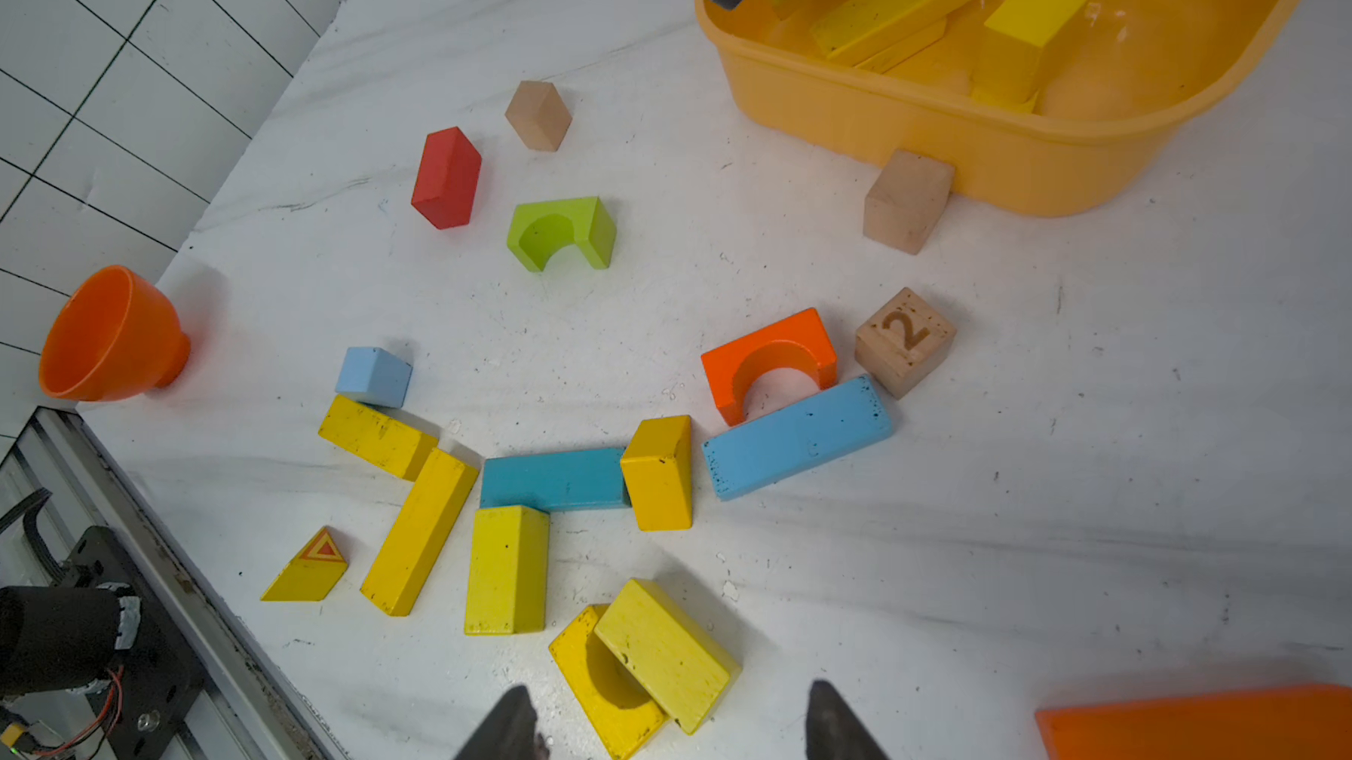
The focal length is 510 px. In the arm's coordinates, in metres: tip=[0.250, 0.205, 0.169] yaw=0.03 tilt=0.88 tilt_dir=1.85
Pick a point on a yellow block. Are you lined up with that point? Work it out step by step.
Yellow block: pixel (663, 646)
Where the gripper would land if lowered vertically: (765, 671)
Gap right in the picture ≈ -0.040 m
Gap up in the picture ≈ 0.010 m
Picture right, in the arm's axes = (cos(yaw), sin(yaw)) = (cos(0.03), sin(0.03)) = (1.000, 0.030)
Picture up, in the arm's axes = (-sin(yaw), cos(yaw)) = (-0.030, 1.000)
Move = gap right * picture right + gap up * picture up = -0.040 * (1.000, 0.030) + 0.010 * (-0.030, 1.000) = (-0.040, 0.009) m
New position = tip + move = (0.250, 0.205) + (-0.040, 0.009) = (0.210, 0.214) m
Length of the move = sqrt((-0.040)^2 + 0.009^2) = 0.041 m
Lined up (within 0.02 m)? 0.041 >= 0.02, so no
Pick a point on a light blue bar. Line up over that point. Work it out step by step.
Light blue bar: pixel (839, 420)
Where the gripper would land if lowered vertically: (765, 671)
Gap right in the picture ≈ 0.044 m
Gap up in the picture ≈ 0.103 m
Picture right, in the arm's axes = (cos(yaw), sin(yaw)) = (cos(0.03), sin(0.03)) = (1.000, 0.030)
Picture up, in the arm's axes = (-sin(yaw), cos(yaw)) = (-0.030, 1.000)
Move = gap right * picture right + gap up * picture up = 0.044 * (1.000, 0.030) + 0.103 * (-0.030, 1.000) = (0.041, 0.104) m
New position = tip + move = (0.250, 0.205) + (0.041, 0.104) = (0.291, 0.309) m
Length of the move = sqrt(0.041^2 + 0.104^2) = 0.112 m
Lined up before moving (within 0.02 m)? 0.112 >= 0.02, so no
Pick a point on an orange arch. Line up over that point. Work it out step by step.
Orange arch: pixel (789, 344)
Where the gripper would land if lowered vertically: (765, 671)
Gap right in the picture ≈ 0.024 m
Gap up in the picture ≈ 0.136 m
Picture right, in the arm's axes = (cos(yaw), sin(yaw)) = (cos(0.03), sin(0.03)) = (1.000, 0.030)
Picture up, in the arm's axes = (-sin(yaw), cos(yaw)) = (-0.030, 1.000)
Move = gap right * picture right + gap up * picture up = 0.024 * (1.000, 0.030) + 0.136 * (-0.030, 1.000) = (0.020, 0.137) m
New position = tip + move = (0.250, 0.205) + (0.020, 0.137) = (0.270, 0.342) m
Length of the move = sqrt(0.020^2 + 0.137^2) = 0.138 m
Lined up before moving (within 0.02 m)? 0.138 >= 0.02, so no
